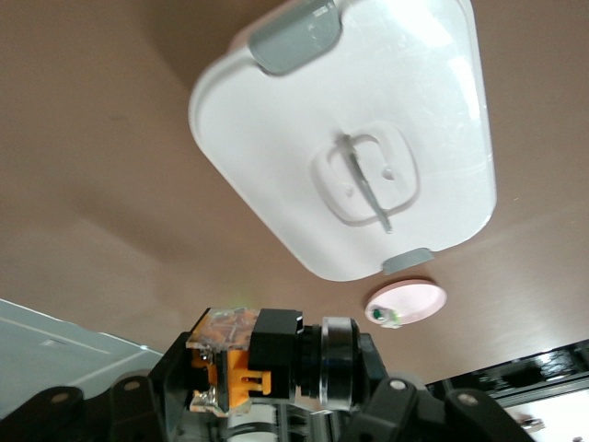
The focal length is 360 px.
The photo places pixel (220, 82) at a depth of 27 cm.
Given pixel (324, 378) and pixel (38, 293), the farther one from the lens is pixel (38, 293).
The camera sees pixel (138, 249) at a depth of 63 cm.
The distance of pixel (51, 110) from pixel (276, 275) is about 46 cm.
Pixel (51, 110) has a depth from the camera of 43 cm.
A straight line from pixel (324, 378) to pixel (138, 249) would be 58 cm long.
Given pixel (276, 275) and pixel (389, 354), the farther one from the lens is pixel (389, 354).
